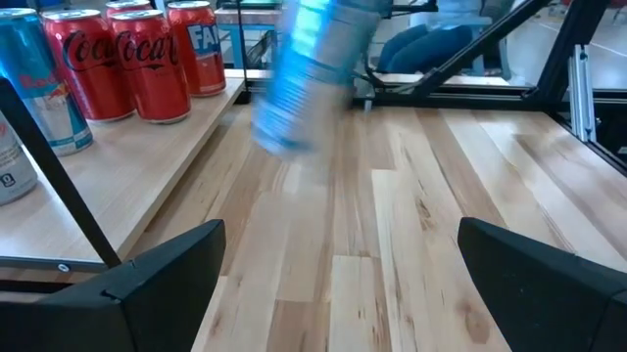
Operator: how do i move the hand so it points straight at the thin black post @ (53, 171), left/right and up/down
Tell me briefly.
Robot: You'd go 6.0 inches left and 0.0 inches up.
